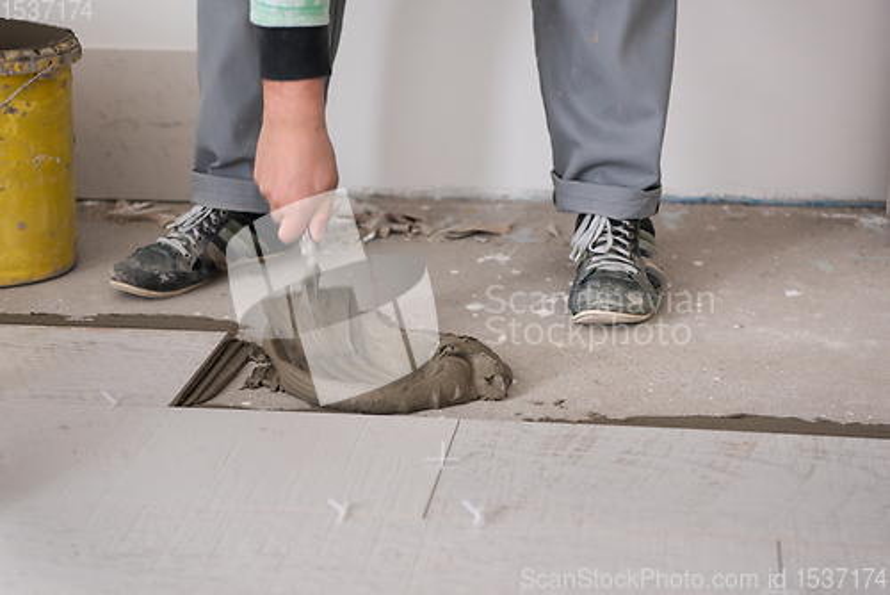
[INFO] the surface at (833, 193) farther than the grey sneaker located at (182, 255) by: 1 ft
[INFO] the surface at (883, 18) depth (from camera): 5 ft
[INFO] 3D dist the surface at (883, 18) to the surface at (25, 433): 4 ft
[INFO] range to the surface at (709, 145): 6 ft
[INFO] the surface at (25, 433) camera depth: 4 ft
